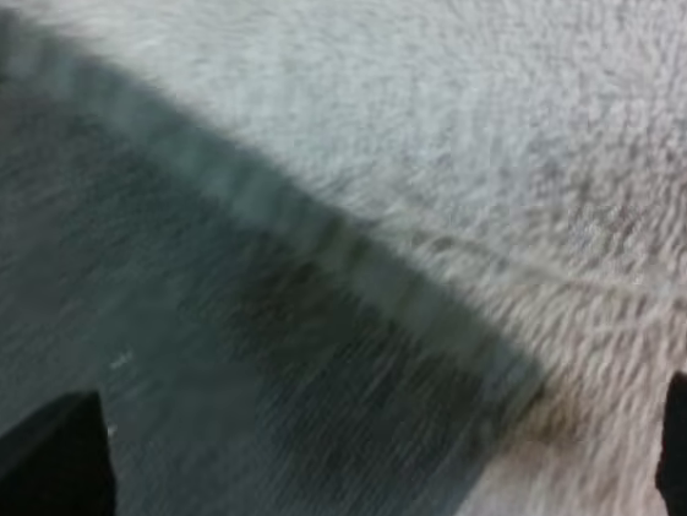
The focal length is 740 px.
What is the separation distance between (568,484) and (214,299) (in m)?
0.092

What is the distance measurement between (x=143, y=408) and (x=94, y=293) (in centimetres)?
3.3

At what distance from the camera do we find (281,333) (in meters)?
0.179

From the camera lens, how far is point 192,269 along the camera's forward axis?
0.613 ft

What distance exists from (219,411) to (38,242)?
0.223 ft

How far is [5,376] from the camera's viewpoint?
7.87 inches

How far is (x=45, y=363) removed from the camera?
0.655ft

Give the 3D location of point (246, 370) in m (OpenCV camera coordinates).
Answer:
(-0.024, 0.028, 0.182)

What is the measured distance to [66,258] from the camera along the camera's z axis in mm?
198

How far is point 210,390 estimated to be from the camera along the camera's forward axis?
0.608 feet

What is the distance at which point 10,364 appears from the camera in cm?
20.1

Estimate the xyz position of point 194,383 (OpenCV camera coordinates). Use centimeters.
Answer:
(-3.7, 3.1, 18.7)

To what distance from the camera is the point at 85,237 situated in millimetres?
196

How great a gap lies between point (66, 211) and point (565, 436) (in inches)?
5.36

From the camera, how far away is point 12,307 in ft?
0.666

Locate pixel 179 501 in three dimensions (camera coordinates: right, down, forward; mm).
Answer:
(-41, 62, 188)

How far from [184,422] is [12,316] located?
0.189ft
